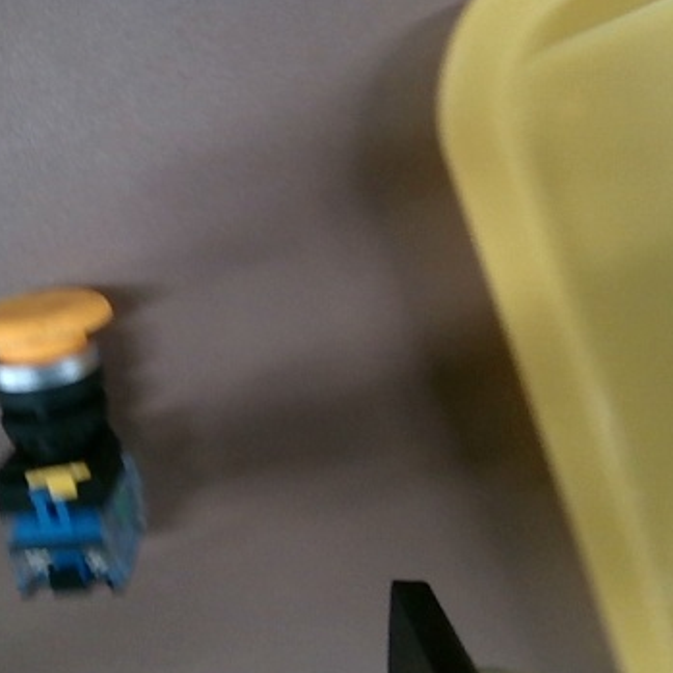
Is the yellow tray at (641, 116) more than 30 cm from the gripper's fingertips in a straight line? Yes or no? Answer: no
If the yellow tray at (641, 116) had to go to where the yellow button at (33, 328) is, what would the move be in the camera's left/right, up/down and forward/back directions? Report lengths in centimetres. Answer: left: 15.2, then down: 5.4, then back: 0.6
